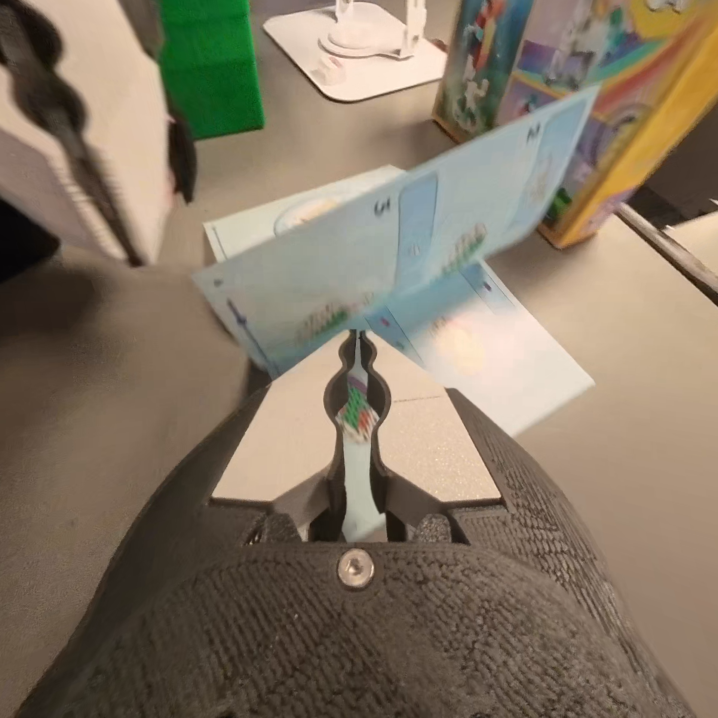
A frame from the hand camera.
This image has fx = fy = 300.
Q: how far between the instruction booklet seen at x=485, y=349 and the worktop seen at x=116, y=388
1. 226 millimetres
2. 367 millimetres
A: 1. 226 millimetres
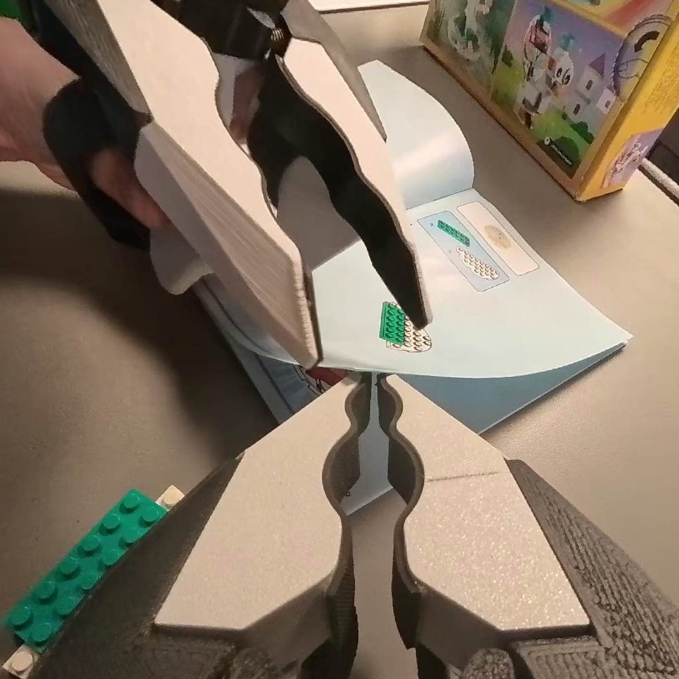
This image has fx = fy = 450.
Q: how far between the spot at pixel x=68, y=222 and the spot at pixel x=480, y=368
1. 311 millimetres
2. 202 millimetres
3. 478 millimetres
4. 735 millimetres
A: 2. 202 millimetres
